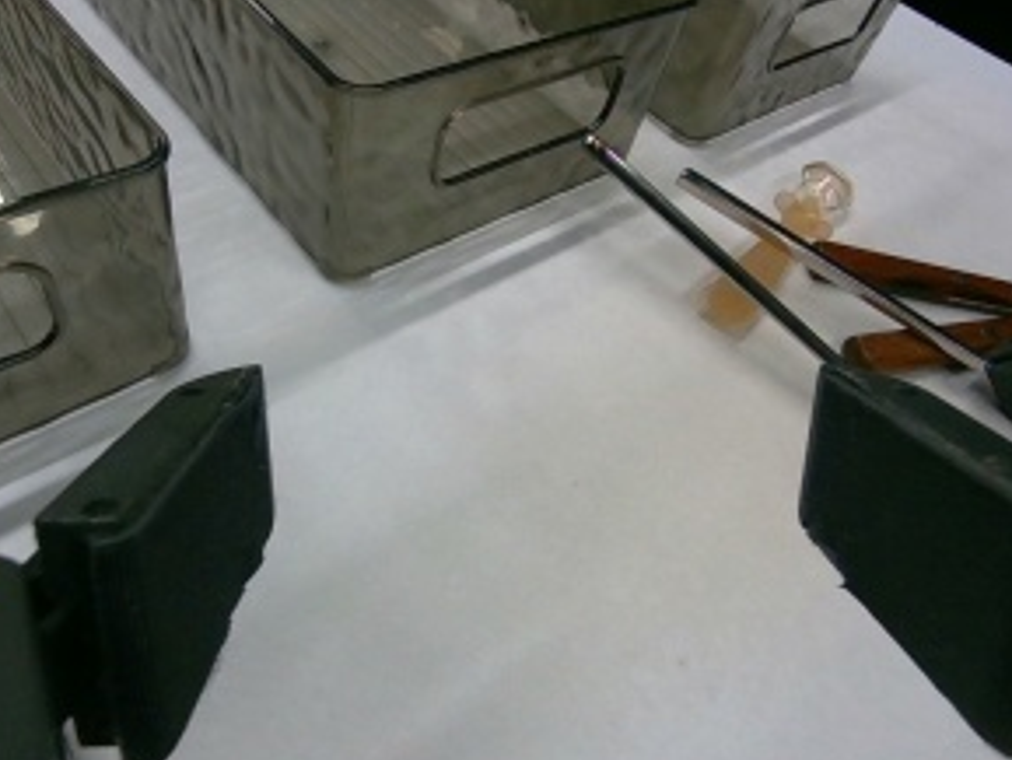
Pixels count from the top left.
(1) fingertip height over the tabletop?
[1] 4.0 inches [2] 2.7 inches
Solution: 1
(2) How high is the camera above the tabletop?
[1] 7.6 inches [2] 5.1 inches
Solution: 1
